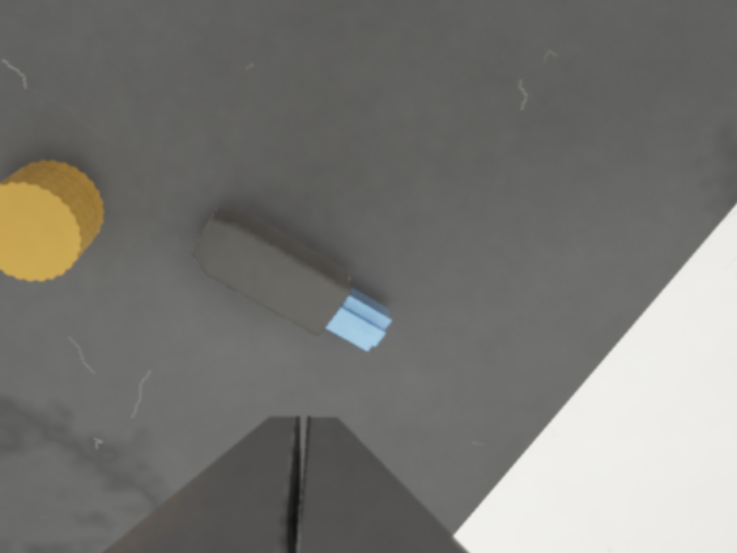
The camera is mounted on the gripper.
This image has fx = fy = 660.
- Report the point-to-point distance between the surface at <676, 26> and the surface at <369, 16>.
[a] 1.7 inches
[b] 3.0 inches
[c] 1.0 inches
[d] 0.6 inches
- b
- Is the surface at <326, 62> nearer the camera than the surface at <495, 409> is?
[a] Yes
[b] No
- a
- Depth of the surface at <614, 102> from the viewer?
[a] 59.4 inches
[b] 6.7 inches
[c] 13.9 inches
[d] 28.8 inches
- b
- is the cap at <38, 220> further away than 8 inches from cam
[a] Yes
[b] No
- b
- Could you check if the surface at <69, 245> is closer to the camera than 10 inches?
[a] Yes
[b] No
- a
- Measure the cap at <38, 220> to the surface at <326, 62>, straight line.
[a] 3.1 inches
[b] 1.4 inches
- a
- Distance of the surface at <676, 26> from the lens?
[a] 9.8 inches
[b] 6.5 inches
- b
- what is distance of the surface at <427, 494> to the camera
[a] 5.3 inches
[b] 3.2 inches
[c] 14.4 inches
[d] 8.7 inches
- d
